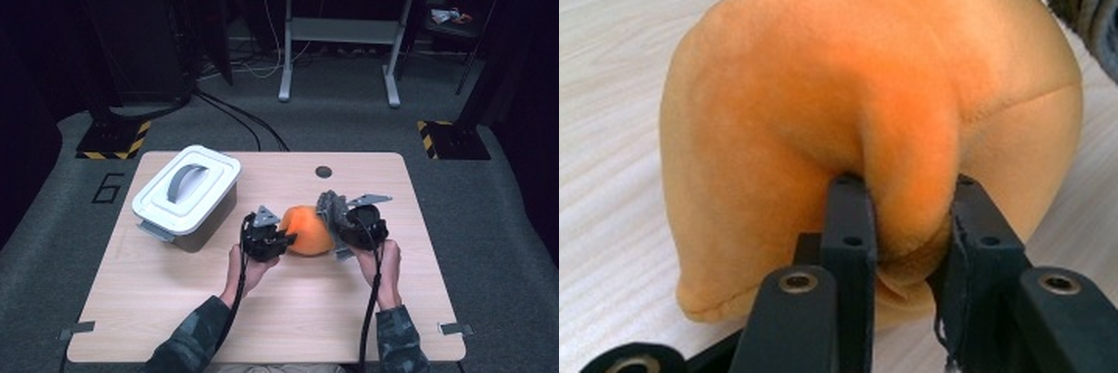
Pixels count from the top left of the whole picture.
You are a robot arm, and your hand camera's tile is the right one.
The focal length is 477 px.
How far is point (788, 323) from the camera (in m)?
0.06
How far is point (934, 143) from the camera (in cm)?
8.4
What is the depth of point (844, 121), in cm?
9.0
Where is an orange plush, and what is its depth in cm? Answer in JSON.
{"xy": [878, 110], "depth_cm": 8.5}
